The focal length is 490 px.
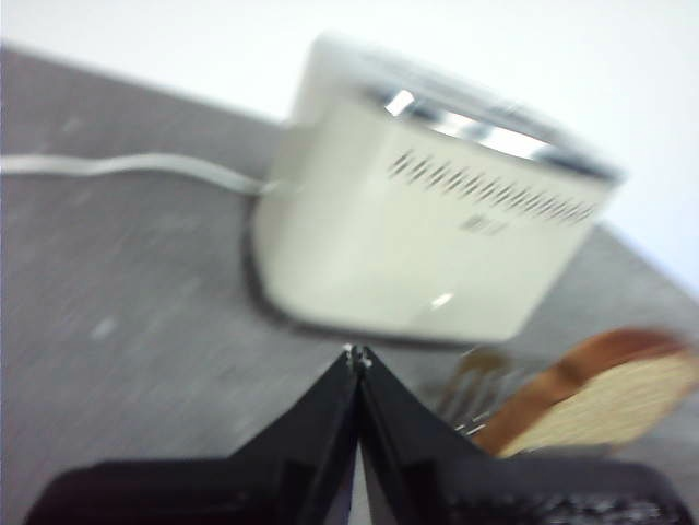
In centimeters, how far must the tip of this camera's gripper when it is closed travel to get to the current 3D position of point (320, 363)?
22.0

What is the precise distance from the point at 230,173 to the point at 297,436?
0.496 meters

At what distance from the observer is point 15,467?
0.218m

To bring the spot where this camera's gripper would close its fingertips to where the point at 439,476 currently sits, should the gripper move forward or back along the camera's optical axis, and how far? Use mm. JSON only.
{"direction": "back", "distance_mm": 77}

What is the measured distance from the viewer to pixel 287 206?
342mm

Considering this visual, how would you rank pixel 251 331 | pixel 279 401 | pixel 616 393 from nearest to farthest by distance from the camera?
pixel 616 393, pixel 279 401, pixel 251 331

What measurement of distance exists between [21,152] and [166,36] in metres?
0.310

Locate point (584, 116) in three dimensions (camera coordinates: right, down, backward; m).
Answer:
(0.386, -0.249, -0.847)

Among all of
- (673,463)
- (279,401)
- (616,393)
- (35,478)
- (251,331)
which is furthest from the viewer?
(673,463)

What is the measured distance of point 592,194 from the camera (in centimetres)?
35.0

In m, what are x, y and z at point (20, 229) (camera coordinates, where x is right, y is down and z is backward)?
(-0.233, -0.024, -0.345)

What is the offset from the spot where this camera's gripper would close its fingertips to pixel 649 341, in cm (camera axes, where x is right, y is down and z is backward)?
(13.6, 1.0, -10.1)

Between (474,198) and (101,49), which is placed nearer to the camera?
(474,198)

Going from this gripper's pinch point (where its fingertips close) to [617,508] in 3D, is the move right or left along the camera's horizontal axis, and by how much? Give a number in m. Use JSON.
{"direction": "right", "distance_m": 0.027}

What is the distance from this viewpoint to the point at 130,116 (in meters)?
0.570

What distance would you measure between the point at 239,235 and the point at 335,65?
19.4cm

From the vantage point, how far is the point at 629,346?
0.759 feet

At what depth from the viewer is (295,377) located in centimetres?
32.7

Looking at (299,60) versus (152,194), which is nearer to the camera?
(152,194)

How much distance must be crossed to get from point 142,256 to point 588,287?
582 millimetres

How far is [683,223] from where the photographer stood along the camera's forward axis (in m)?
1.014

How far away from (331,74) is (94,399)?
0.227 m

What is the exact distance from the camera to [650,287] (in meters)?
0.810

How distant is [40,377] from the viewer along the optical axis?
0.258 metres

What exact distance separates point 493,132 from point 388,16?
494 mm

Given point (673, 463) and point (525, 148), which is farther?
point (673, 463)

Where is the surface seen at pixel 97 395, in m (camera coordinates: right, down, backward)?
(-0.137, 0.070, -0.262)
